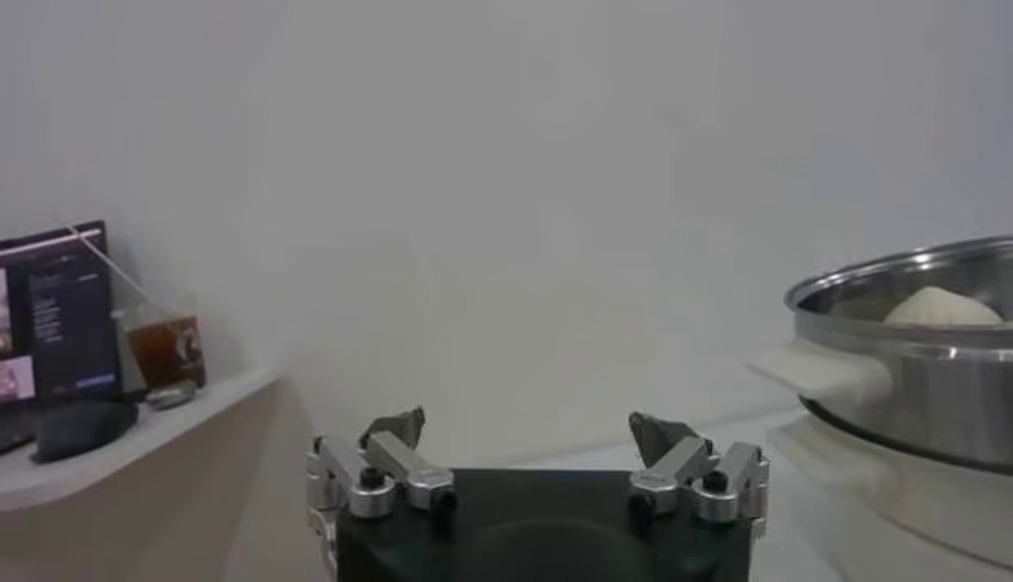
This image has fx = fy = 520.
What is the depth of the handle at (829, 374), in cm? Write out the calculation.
True size ≈ 8.2 cm
Edges: (759, 357), (889, 390)
Size in pixels = √((889 − 759)² + (390 − 357)²) = 134 px
Distance from the camera = focal length × true size ÷ size in pixels = 520 × 8.2 ÷ 134 = 31.8 cm
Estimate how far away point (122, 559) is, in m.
0.802
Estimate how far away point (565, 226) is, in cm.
70.0
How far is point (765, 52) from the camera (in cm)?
65.8
